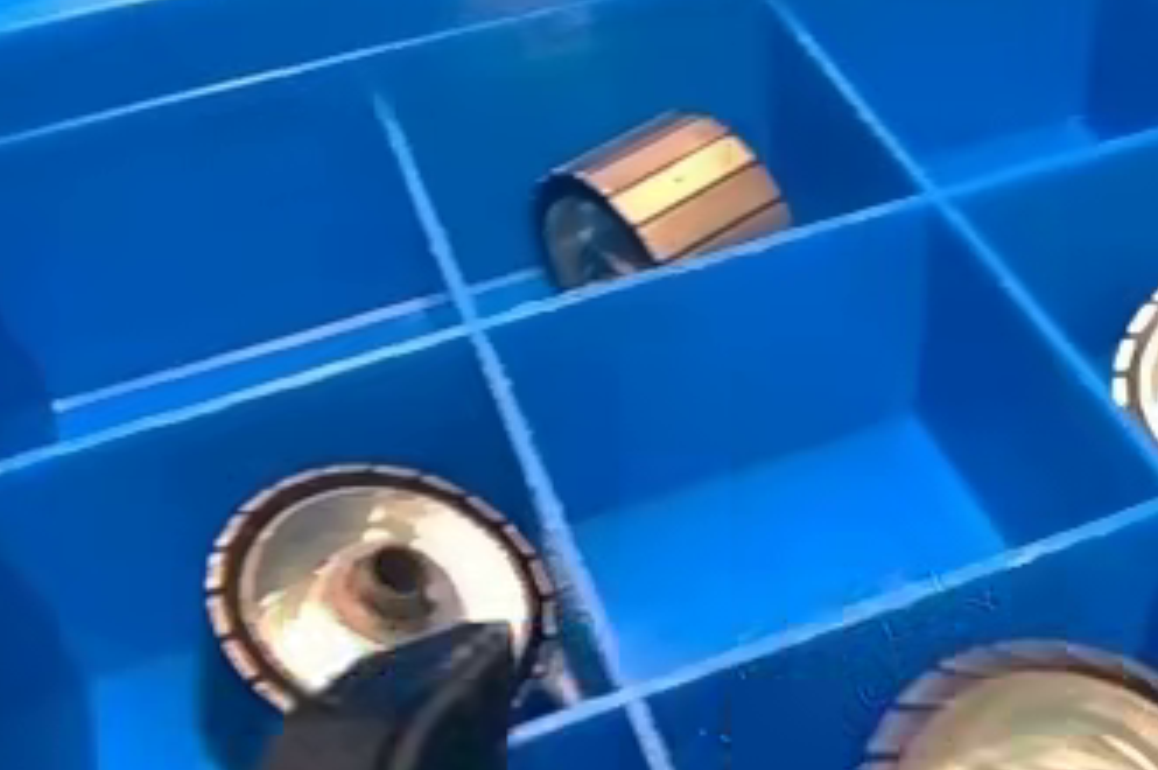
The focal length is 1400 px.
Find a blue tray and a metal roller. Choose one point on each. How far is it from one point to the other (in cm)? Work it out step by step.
Blue tray: pixel (876, 432), depth ≈ 18.4 cm
Metal roller: pixel (666, 194), depth ≈ 16.9 cm
Offset in the image plane ≈ 3.9 cm
Depth offset = 18.4 - 16.9 = 1.5 cm
Straight-line distance = sqrt(offset in the image plane^2 + depth offset^2) = sqrt(3.9^2 + 1.5^2) = 4.2 cm
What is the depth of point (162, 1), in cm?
16.2
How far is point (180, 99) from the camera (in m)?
0.169
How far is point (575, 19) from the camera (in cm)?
18.5
